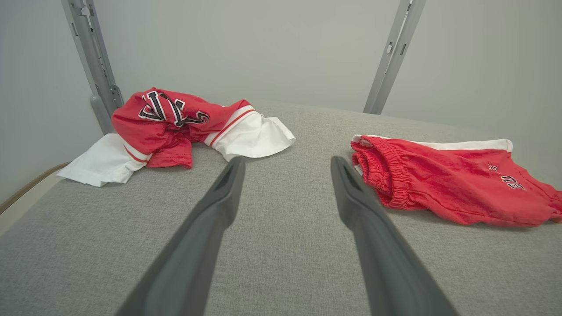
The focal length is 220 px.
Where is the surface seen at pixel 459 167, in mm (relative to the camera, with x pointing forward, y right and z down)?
(303, 260, 24)

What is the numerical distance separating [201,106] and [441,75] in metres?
0.85

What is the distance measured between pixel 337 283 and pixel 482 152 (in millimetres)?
343

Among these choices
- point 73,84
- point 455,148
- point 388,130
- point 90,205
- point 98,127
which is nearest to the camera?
point 90,205

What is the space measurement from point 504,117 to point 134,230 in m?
1.22

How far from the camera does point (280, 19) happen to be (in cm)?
67.7

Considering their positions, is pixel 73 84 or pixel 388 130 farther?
pixel 73 84

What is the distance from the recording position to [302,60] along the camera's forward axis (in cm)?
74.4

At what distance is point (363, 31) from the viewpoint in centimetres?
68.8

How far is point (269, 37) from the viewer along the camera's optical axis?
0.71 m

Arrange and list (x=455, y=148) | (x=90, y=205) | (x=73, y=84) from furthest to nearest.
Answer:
(x=73, y=84) > (x=455, y=148) > (x=90, y=205)

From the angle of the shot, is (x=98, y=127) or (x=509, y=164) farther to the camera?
(x=98, y=127)

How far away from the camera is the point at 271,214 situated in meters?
0.25

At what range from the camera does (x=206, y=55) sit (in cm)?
74.4

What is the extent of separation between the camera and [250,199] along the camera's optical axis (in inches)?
10.17

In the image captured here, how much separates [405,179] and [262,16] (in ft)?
2.16

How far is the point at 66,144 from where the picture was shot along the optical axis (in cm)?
59.7

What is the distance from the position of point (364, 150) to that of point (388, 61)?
590 millimetres

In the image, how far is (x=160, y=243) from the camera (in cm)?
20.9

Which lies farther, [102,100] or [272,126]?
[102,100]

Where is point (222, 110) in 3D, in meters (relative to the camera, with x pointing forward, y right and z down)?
(0.303, -0.082, -0.057)

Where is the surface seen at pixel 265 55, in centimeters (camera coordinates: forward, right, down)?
(74.1, -5.1, -33.1)

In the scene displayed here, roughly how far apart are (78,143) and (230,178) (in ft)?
2.71
